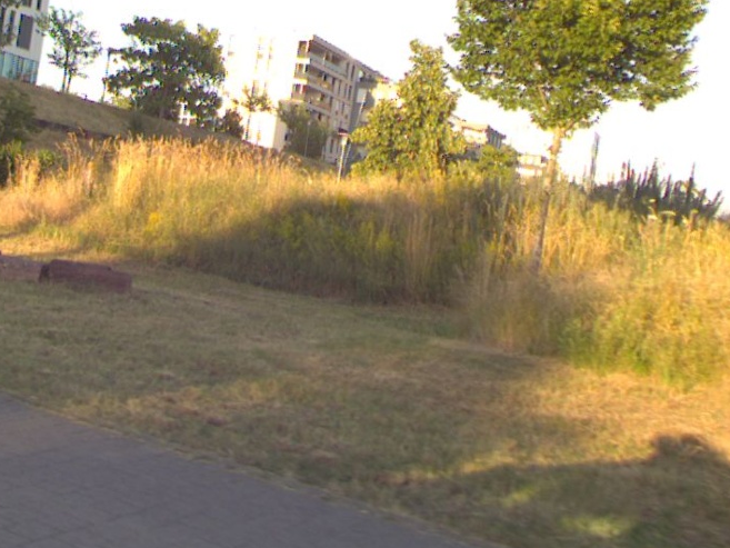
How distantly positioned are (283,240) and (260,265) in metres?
1.06

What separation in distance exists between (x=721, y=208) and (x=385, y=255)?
7.78m

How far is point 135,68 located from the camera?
77220 millimetres

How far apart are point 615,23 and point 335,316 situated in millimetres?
4814

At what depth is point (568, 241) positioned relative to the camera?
1985cm

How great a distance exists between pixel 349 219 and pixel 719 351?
412 inches

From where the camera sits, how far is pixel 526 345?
372 inches

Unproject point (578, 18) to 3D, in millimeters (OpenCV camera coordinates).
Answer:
(2634, -3087, 13930)

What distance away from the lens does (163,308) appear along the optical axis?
1152cm

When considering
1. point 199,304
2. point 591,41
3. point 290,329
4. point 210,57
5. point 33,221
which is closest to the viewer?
point 290,329

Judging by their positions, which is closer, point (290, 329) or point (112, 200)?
point (290, 329)

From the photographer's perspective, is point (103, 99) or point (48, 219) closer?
point (48, 219)

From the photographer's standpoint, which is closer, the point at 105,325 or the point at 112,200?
the point at 105,325

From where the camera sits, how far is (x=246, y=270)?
1593 centimetres

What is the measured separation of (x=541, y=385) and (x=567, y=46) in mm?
6294

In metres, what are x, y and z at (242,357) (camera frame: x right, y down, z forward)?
(-0.97, 0.63, 8.68)

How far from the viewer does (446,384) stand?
323 inches

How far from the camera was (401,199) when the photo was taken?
67.0ft

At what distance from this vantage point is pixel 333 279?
16481mm

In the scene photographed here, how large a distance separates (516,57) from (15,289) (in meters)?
7.61

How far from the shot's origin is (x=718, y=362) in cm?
883

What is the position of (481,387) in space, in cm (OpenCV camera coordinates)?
(80, 77, 815)

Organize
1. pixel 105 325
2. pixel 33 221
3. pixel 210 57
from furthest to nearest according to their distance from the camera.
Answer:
pixel 210 57 > pixel 33 221 > pixel 105 325
